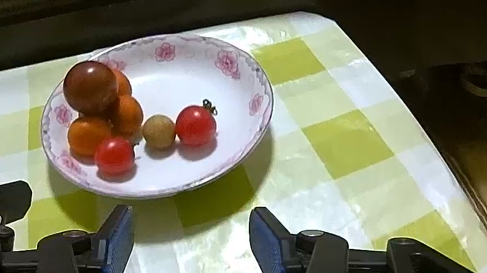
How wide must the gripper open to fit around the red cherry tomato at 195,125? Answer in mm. About 29 mm.
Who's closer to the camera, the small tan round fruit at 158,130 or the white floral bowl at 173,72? Should be the small tan round fruit.
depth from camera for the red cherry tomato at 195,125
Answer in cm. Looks like 29.8 cm.
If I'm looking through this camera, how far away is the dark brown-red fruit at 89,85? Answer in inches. I'd estimate 11.6 in.
